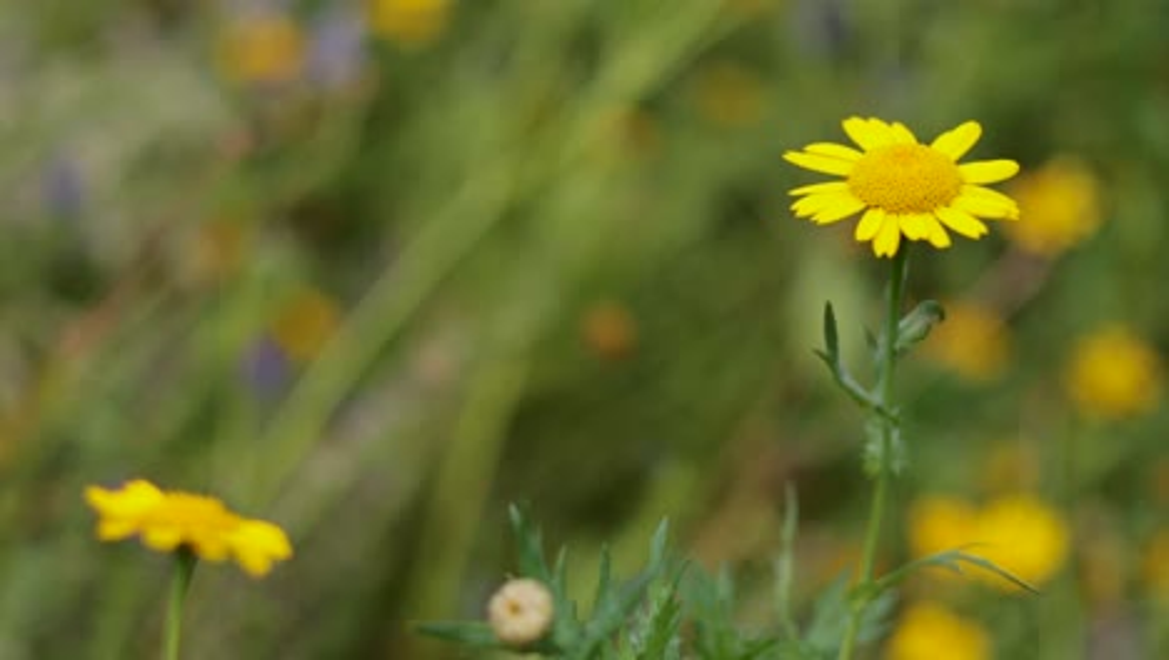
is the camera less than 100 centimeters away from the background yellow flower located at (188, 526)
Yes
